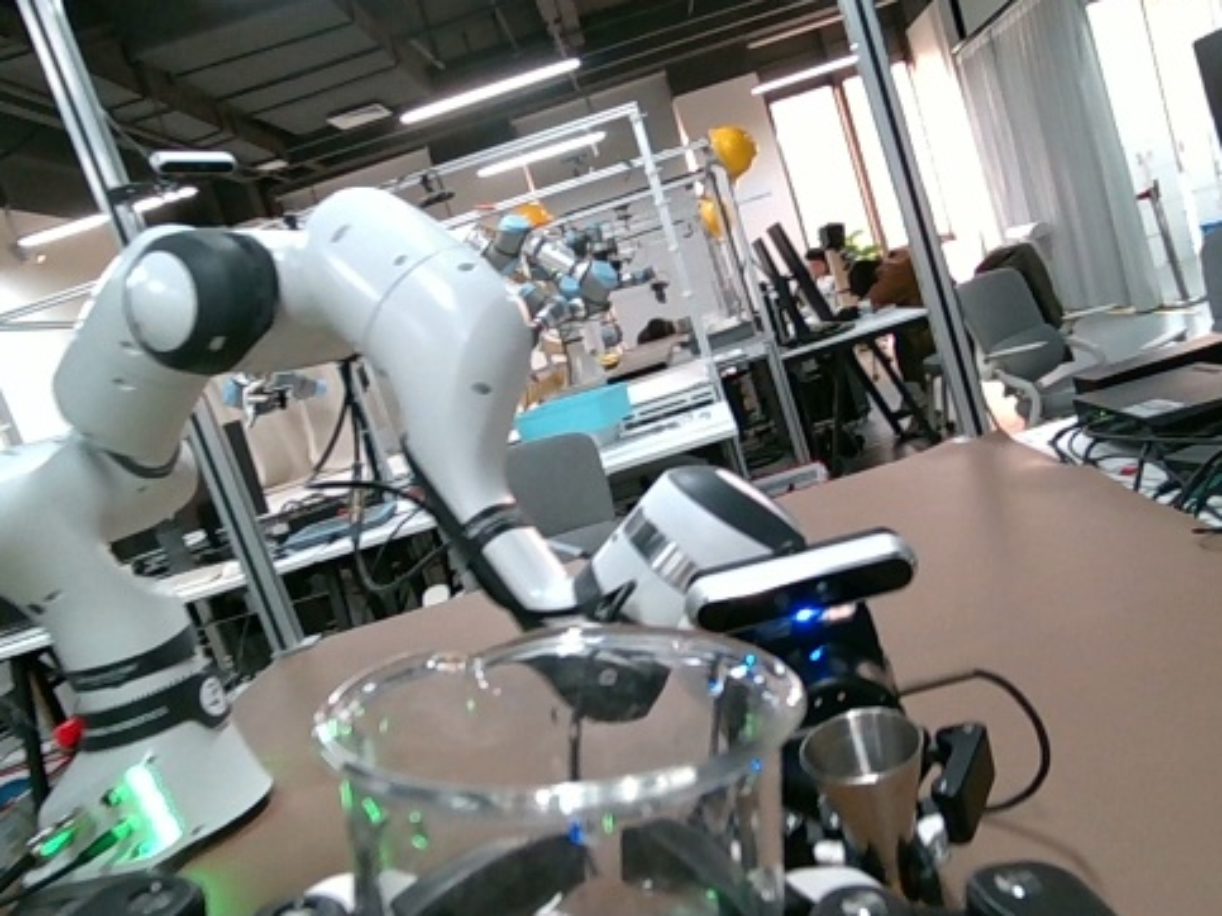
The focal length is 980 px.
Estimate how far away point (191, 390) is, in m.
0.782
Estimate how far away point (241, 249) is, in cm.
66.7
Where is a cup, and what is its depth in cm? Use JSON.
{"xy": [562, 793], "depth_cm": 10.0}
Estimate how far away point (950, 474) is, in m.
1.376
